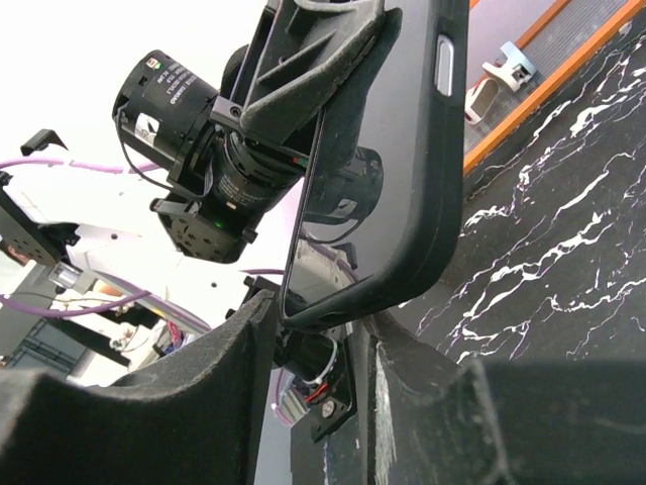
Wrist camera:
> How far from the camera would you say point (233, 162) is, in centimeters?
27.5
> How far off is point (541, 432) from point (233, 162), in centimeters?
26.3
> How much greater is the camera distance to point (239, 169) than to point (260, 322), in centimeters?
15.3
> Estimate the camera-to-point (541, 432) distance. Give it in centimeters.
3.0
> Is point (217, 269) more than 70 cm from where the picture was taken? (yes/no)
No.
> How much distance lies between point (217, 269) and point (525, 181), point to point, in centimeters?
35.1
